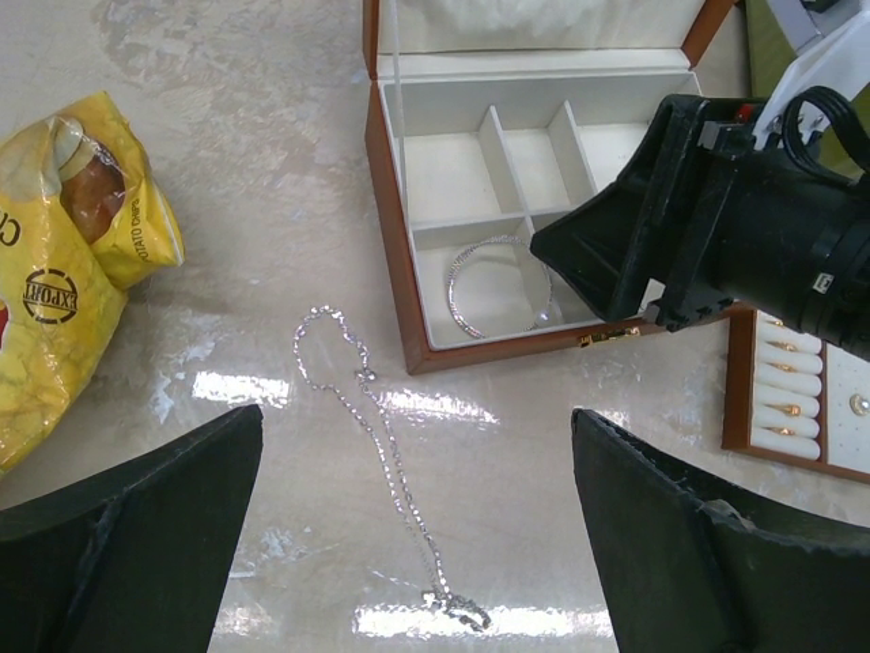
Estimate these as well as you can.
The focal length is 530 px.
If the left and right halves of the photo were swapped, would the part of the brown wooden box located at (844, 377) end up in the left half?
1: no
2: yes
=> 2: yes
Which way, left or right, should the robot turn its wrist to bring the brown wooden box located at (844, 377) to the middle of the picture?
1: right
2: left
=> 1: right
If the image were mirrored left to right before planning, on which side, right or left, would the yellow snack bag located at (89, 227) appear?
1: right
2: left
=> 1: right
